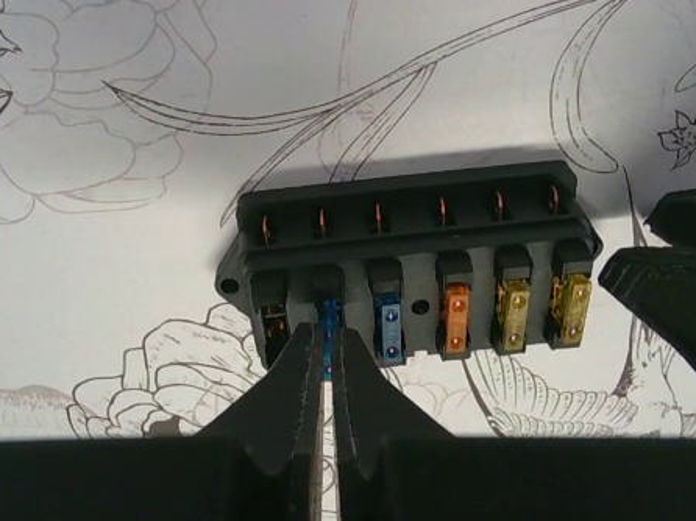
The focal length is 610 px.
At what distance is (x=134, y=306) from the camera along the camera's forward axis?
19.1 cm

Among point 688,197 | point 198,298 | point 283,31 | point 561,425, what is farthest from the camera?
point 561,425

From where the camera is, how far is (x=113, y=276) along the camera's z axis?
0.606 ft

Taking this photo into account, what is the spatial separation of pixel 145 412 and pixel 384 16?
0.509 feet

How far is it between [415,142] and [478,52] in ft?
0.092

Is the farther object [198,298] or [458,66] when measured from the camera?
[198,298]

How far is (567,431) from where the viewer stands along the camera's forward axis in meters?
0.236

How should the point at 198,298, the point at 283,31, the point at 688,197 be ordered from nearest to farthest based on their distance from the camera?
the point at 283,31 < the point at 688,197 < the point at 198,298

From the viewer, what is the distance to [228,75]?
0.155 metres

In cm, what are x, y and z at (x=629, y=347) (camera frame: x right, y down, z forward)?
(9.9, 3.0, 21.5)

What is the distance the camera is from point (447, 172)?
172 mm

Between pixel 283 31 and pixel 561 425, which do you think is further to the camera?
pixel 561 425

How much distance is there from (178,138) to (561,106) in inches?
4.06

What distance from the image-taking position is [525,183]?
168mm

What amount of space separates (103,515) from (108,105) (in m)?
0.145

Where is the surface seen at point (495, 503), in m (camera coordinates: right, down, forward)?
(0.008, 0.013, 0.032)

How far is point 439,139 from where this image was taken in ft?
0.551

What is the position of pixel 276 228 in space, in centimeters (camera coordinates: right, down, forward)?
(-1.9, -0.9, 16.5)

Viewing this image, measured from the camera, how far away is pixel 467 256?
0.157 m

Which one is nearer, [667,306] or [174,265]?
[667,306]

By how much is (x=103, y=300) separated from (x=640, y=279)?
0.509 feet

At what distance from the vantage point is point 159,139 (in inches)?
6.41

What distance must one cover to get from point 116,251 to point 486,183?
0.357 ft
